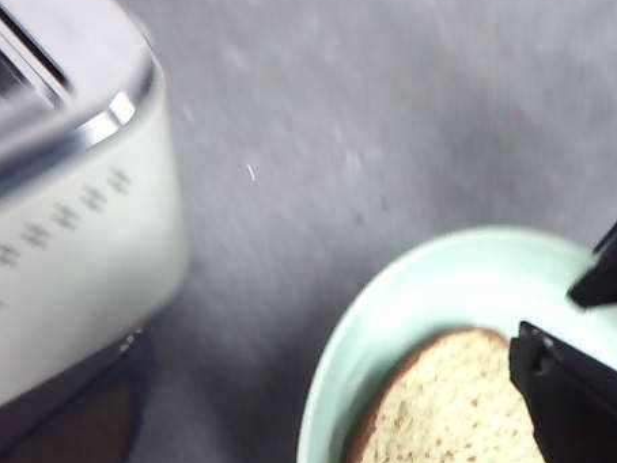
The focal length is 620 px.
Q: Give me the range from the camera to point column 392, row 435.
A: 10.0 inches
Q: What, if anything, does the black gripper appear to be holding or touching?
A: Possibly the slice of bread
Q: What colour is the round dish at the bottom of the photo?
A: The dish is a pale mint green.
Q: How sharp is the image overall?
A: Somewhat blurry
Q: Point column 186, row 428 vs the toaster @ column 27, row 261: is the first one farther from the camera?
A: yes
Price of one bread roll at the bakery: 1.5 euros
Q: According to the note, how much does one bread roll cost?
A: 1.5 euros
Q: Camera distance of point column 159, row 410?
A: 14.4 inches
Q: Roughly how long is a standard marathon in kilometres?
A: About 42 kilometres
